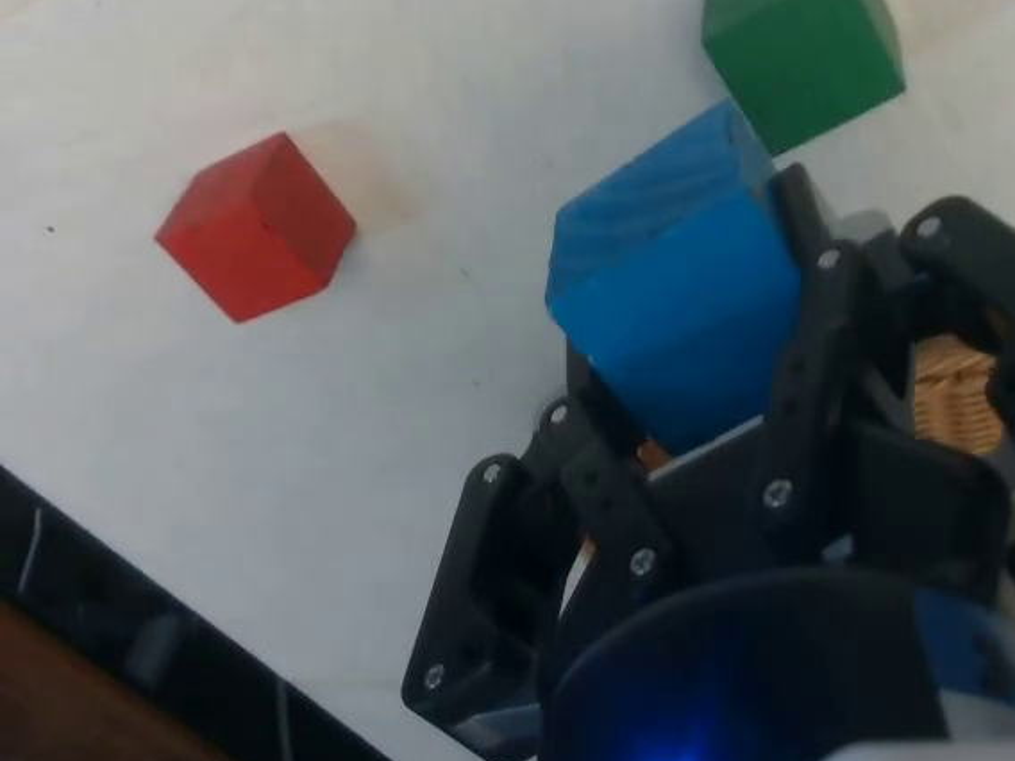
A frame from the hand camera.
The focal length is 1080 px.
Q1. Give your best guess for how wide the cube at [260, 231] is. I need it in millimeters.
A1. 66

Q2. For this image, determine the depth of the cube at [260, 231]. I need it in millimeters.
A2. 423

